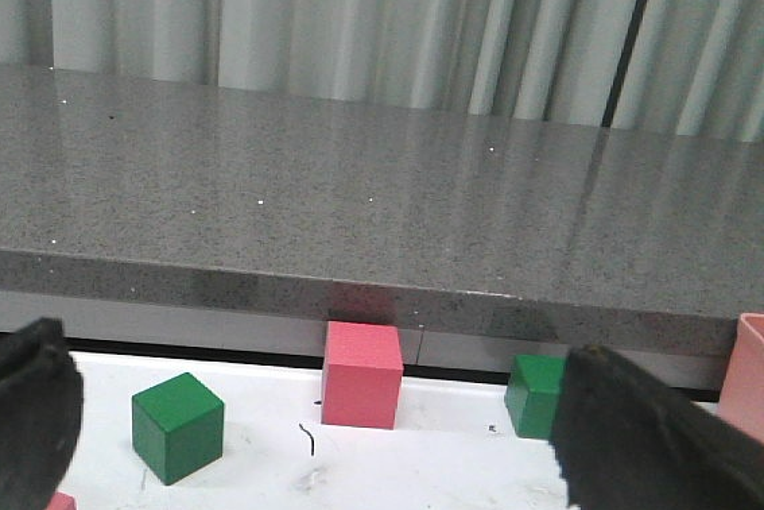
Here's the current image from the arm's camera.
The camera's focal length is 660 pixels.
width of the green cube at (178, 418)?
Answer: The green cube at (178, 418): about 7.5 centimeters.
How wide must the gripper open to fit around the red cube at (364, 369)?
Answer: I'd put it at 6.0 centimeters.
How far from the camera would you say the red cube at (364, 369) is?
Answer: Depth: 51.0 centimeters.
